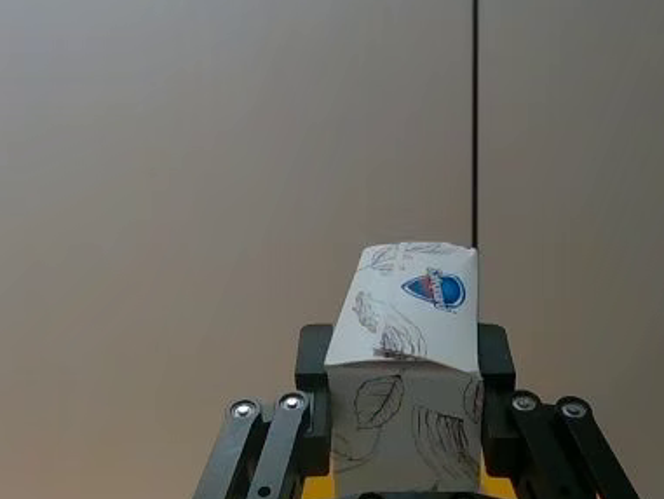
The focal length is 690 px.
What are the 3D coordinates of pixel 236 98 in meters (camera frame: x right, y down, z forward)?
(-0.063, -0.100, 0.454)

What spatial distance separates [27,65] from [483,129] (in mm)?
305

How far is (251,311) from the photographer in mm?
470

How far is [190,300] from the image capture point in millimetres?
469

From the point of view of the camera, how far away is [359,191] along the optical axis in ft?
1.513

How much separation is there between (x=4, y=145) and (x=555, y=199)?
0.370m

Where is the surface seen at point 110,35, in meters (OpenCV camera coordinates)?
(-0.145, -0.140, 0.447)

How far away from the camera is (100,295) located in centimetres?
46.7

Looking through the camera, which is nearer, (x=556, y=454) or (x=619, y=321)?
(x=556, y=454)

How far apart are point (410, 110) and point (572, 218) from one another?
13.4 cm

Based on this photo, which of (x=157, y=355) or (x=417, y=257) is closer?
(x=417, y=257)

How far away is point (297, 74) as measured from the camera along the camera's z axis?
452 millimetres

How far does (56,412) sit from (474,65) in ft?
1.206

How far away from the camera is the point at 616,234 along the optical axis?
1.526 feet

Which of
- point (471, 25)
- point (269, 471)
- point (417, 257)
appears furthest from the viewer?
point (471, 25)

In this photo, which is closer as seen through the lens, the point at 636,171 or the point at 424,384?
the point at 424,384

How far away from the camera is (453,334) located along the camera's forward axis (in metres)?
0.158

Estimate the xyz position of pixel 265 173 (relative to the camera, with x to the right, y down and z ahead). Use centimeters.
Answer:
(-4.4, -5.1, 45.9)

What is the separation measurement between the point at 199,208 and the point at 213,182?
0.020 metres

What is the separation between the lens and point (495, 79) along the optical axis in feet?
1.486

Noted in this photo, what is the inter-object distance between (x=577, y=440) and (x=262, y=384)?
0.352 m

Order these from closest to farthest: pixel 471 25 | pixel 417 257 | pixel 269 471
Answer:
1. pixel 269 471
2. pixel 417 257
3. pixel 471 25

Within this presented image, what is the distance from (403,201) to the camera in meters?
0.462
